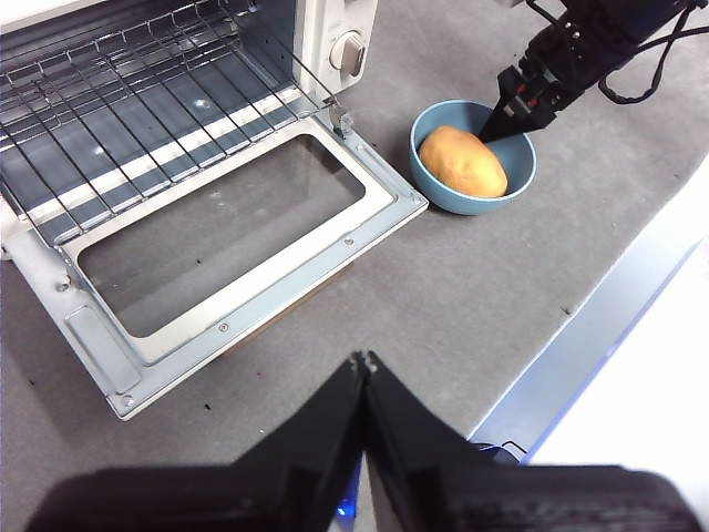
Hand placement for shoving the potato toward the gripper: left or right side of it, from the camera's view?
right
Should someone behind the camera, looking the same way, grab the bowl @ [523, 178] with their right or left hand to avoid reaching across their body?
right
Suppose a robot drags the potato a little to the left. Relative to the image, is that away from the centre or toward the centre?
toward the centre
